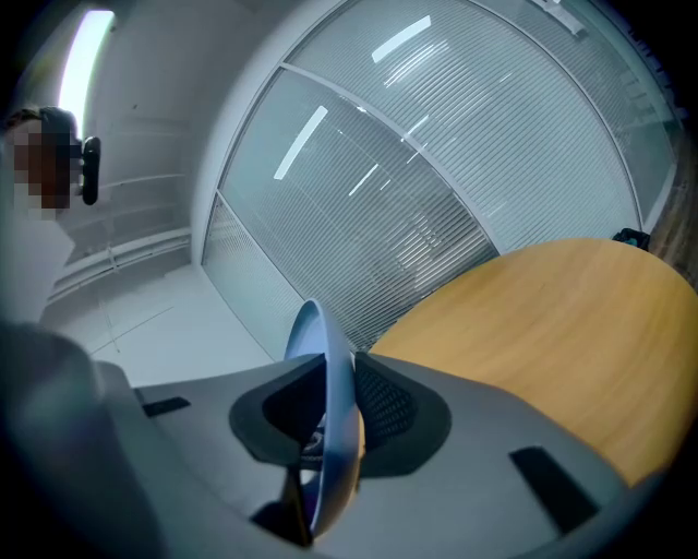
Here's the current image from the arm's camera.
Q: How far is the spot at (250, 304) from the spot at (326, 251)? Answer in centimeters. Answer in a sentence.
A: It comes to 105.2 cm.
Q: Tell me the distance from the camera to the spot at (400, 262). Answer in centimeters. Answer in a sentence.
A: The camera is 81.2 cm from the spot at (400, 262).
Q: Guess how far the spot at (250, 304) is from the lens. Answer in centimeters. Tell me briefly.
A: Around 145.0 cm.
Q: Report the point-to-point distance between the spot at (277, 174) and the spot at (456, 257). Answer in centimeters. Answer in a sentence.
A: It's about 110.1 cm.
